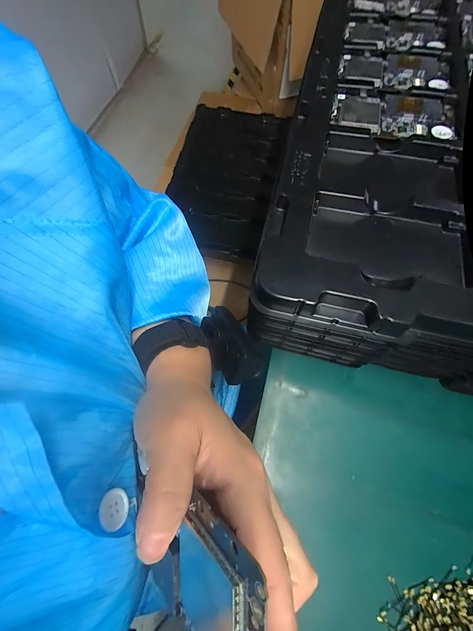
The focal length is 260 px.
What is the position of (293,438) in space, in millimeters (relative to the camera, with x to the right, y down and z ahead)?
(56, 119, 249)

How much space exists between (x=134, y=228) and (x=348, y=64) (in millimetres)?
335

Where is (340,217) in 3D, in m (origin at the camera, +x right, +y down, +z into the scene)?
(0.098, -0.092, 0.242)

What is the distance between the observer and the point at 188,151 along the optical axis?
2.464 ft

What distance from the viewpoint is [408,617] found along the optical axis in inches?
7.78

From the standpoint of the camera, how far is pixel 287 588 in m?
0.09

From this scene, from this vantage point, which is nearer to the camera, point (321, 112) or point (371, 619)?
point (371, 619)

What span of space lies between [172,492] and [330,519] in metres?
0.20

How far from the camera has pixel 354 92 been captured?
11.54 inches

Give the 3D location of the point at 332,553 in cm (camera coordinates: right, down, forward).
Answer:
(8.1, 20.1, 21.6)

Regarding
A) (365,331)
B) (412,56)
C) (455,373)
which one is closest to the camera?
(365,331)

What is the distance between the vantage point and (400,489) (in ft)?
0.77

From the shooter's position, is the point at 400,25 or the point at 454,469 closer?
the point at 454,469

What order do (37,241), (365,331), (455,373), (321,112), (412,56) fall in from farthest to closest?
(412,56) → (321,112) → (455,373) → (365,331) → (37,241)

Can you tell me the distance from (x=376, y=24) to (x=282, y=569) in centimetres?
57.9

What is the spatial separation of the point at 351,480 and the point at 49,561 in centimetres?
22.9

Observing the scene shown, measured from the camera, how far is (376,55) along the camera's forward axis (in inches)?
12.52

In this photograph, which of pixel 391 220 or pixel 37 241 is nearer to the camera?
pixel 37 241

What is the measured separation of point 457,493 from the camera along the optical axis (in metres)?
0.23

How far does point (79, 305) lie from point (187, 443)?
0.300 ft

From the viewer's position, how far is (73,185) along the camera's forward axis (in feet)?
0.39

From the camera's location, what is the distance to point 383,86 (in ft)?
0.97

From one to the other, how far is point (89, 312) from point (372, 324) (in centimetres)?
18.8
